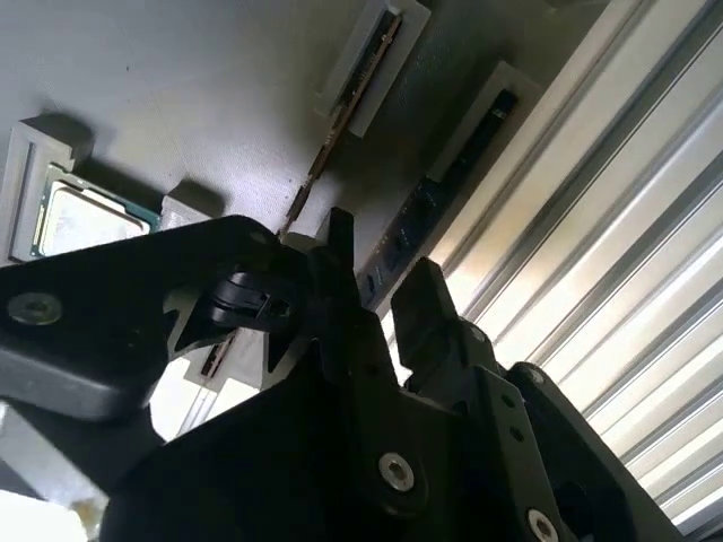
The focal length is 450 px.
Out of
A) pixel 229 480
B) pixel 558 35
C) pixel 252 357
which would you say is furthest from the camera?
pixel 252 357

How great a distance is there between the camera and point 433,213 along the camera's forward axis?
0.444 feet

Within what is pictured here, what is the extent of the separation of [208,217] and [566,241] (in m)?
0.131

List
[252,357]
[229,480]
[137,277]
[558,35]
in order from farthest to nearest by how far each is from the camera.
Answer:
1. [252,357]
2. [558,35]
3. [137,277]
4. [229,480]

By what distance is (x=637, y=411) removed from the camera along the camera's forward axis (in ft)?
0.687

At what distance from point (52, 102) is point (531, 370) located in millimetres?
164

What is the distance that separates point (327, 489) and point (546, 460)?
51mm

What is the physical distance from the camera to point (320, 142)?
14.6cm

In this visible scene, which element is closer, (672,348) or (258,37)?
(258,37)

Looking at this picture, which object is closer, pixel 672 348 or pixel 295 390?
pixel 295 390

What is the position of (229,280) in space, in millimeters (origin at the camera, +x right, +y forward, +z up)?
(-28, 97, -2)

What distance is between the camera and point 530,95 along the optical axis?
11.6 centimetres

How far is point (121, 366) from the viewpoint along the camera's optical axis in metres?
0.065

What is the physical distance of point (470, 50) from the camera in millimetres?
133

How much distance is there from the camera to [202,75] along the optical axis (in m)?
0.137

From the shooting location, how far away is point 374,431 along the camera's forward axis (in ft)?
0.221

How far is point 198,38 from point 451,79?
0.077 m

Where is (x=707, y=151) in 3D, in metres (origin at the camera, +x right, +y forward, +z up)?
(0.120, 0.152, 0.041)

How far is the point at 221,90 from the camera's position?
0.139 metres

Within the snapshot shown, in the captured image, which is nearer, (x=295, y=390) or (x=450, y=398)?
(x=295, y=390)

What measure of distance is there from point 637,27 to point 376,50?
84 millimetres

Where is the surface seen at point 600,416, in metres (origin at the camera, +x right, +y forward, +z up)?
(0.114, 0.211, -0.070)

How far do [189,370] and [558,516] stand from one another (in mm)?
135
